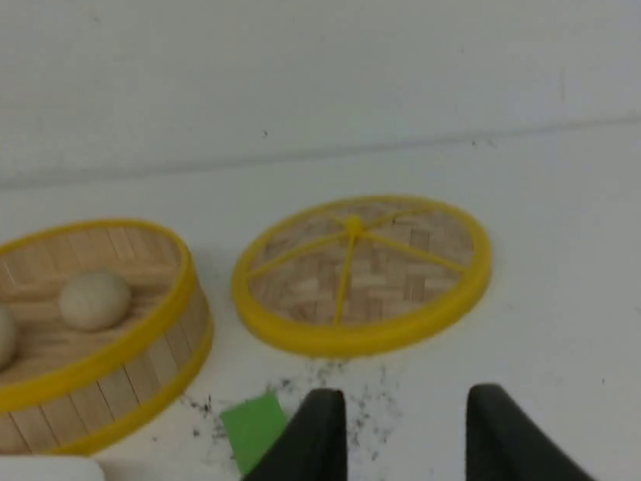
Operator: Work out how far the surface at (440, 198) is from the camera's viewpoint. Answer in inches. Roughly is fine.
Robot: Approx. 27in.
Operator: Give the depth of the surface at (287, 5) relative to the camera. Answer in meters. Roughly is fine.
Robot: Approx. 0.75m.
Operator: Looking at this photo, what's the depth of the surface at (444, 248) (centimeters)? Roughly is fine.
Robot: Approx. 57cm.
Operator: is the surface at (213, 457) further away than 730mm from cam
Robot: Nope.
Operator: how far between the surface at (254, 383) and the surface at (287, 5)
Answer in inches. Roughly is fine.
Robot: Approx. 17in.
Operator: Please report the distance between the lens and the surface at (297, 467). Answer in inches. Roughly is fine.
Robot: Approx. 3in.
